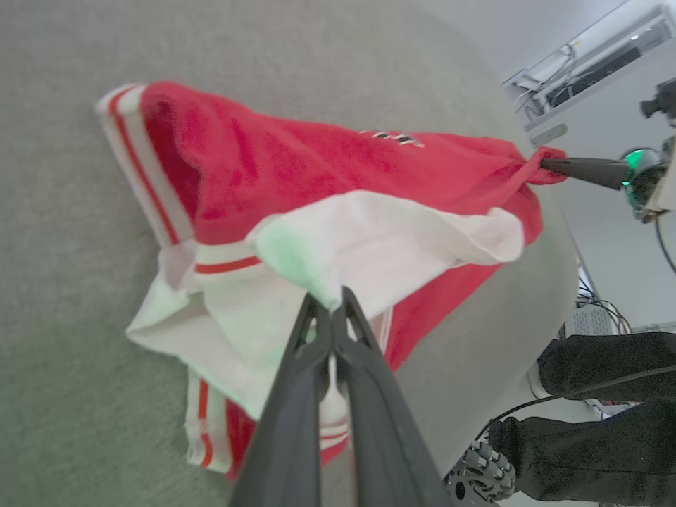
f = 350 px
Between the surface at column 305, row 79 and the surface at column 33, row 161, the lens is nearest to the surface at column 33, row 161.
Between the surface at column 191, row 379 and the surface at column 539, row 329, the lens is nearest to the surface at column 191, row 379.
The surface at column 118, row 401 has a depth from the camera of 12.8 cm.
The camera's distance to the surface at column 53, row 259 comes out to 12.7 cm.
